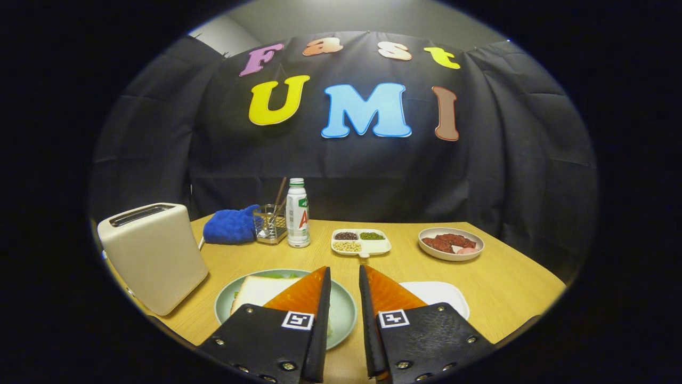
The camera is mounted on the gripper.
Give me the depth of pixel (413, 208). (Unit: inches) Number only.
27.0

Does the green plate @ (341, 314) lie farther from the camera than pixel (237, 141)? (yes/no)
no

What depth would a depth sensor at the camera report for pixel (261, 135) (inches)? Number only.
26.2

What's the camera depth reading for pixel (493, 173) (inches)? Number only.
23.8

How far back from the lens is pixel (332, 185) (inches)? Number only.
26.6

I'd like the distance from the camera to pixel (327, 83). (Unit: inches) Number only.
23.8

